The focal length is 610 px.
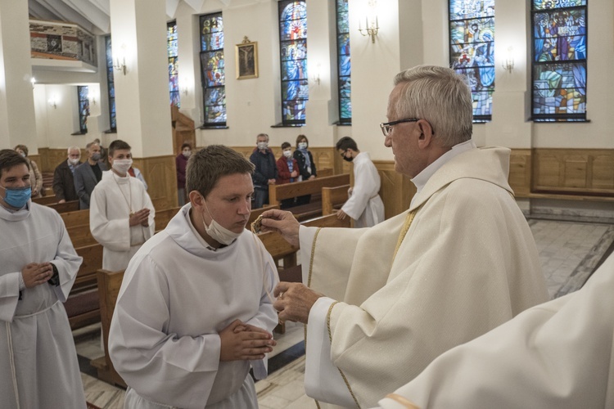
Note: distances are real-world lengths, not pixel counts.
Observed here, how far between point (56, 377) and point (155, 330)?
5.34 feet

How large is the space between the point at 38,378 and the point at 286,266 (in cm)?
362

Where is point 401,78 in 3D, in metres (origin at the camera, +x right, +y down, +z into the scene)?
(0.35, -0.47, 2.28)

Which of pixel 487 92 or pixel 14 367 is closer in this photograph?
pixel 14 367

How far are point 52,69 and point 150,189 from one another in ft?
31.7

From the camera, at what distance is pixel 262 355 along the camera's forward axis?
2.44m

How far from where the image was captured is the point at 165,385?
2326mm

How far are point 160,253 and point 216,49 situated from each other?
52.9 feet

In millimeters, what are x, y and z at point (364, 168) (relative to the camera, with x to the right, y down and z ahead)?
(797, -492, 8391)

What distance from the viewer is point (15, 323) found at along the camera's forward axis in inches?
136

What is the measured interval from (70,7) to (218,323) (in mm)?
20337

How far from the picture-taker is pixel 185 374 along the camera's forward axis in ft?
7.63

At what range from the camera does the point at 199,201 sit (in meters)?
2.50

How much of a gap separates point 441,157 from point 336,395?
928 millimetres

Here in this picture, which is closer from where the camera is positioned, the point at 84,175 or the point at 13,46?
the point at 84,175

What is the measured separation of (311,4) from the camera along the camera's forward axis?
15406 millimetres

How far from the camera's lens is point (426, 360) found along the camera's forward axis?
1762 mm

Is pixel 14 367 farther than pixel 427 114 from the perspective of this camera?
Yes

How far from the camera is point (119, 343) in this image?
90.4 inches

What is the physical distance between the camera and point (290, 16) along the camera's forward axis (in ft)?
53.8

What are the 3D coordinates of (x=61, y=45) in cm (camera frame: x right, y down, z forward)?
(-738, -479, 1828)

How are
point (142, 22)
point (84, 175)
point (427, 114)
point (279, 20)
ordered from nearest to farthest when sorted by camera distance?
point (427, 114) < point (84, 175) < point (142, 22) < point (279, 20)

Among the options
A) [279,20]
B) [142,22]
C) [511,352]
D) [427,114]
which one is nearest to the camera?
[511,352]
